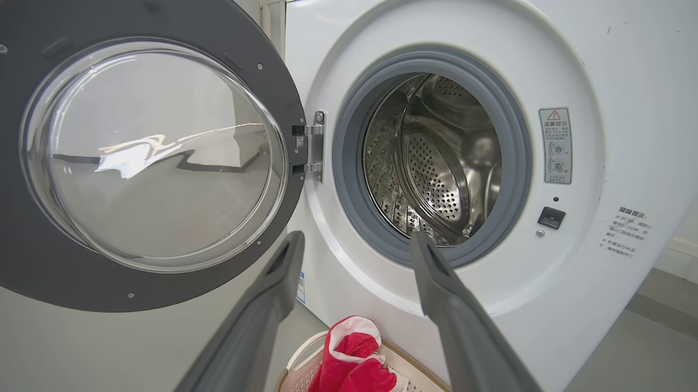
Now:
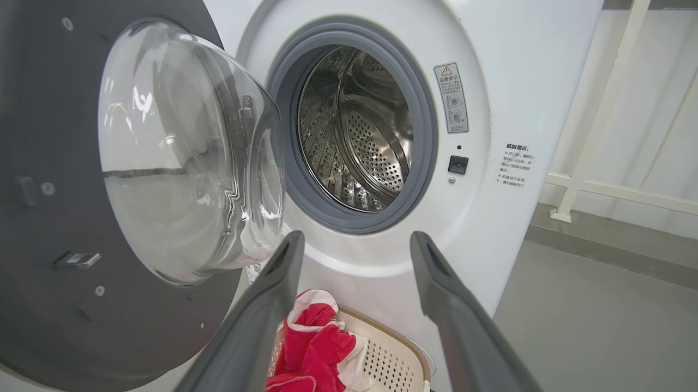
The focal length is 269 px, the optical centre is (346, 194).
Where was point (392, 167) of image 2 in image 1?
[450, 195]
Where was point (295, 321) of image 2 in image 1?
[336, 348]
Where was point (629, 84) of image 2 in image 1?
out of view
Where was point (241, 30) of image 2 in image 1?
[326, 47]
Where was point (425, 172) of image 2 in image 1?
[509, 218]
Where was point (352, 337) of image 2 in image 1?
[392, 376]
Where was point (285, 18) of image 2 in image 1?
[374, 40]
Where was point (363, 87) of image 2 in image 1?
[431, 111]
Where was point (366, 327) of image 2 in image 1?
[407, 366]
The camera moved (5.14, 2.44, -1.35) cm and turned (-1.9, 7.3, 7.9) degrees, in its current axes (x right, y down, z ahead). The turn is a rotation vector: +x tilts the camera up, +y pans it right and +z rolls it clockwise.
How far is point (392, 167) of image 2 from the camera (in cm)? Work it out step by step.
In image 1: (450, 195)
Lens distortion: small
Without the rotation = (450, 195) rotated by (1.9, -7.3, -7.9) degrees = (411, 175)
Shift in x = 411 - 392 = 19 px
Pixels from centre = 411 - 346 = 65 px
Depth = (focal length * move right - pixels from centre * move ahead) / shift = (269 * 5.14 - 65 * (-1.35)) / 19 = (1382.66 - (-87.75)) / 19 = 1470.41 / 19 = 77.4 cm
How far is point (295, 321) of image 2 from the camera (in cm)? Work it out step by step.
In image 1: (336, 348)
Lens distortion: small
Without the rotation = (336, 348) rotated by (1.9, -7.3, -7.9) degrees = (323, 340)
Shift in x = 323 - 295 = 28 px
Pixels from centre = 323 - 346 = -23 px
Depth = (focal length * move right - pixels from centre * move ahead) / shift = (269 * 5.14 - (-23) * (-1.35)) / 28 = (1382.66 - 31.05) / 28 = 1351.61 / 28 = 48.3 cm
